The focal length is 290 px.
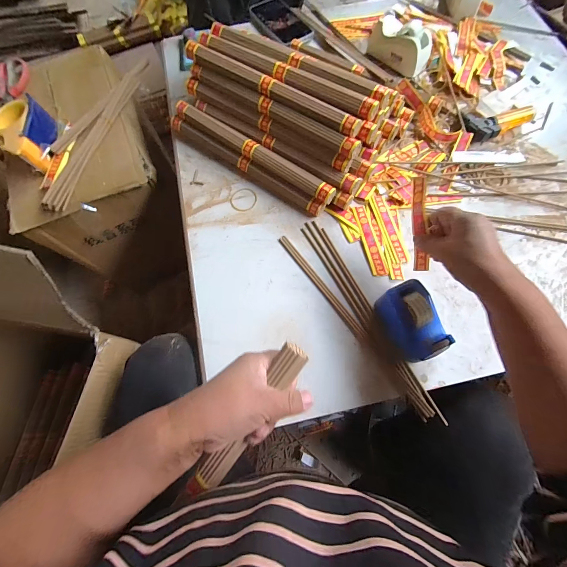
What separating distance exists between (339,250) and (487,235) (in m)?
0.19

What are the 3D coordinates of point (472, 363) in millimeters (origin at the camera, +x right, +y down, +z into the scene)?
(254, 107, 391)

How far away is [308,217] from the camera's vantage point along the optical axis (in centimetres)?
47.2

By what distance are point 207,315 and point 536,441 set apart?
39.0 centimetres

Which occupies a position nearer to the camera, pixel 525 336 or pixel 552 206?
pixel 525 336

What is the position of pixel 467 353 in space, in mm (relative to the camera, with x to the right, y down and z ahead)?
(250, 95, 395)

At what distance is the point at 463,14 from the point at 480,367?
0.71 meters

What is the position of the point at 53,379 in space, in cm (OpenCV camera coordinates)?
(-55.3, 23.2, 70.0)

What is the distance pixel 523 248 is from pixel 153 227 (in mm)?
798

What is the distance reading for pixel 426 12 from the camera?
0.62m

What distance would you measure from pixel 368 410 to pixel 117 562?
643 mm

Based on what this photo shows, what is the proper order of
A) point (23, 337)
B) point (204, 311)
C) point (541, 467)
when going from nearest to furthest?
point (541, 467) < point (204, 311) < point (23, 337)

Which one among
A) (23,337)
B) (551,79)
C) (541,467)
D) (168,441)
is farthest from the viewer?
(23,337)

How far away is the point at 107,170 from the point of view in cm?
55.0

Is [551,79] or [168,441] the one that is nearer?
[168,441]

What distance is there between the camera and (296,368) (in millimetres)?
253

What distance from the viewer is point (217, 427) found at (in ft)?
0.73

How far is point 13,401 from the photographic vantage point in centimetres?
63.4

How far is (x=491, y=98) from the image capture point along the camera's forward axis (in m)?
0.53

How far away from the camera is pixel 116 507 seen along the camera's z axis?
222 millimetres

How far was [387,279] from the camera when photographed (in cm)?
43.3

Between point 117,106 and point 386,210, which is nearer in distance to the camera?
point 386,210

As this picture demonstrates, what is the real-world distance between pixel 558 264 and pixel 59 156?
34.21 inches
